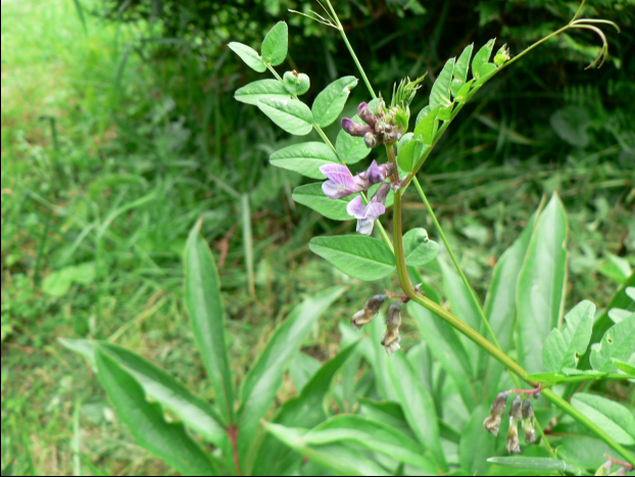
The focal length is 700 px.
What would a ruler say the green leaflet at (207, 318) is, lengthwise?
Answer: 9.5 centimetres
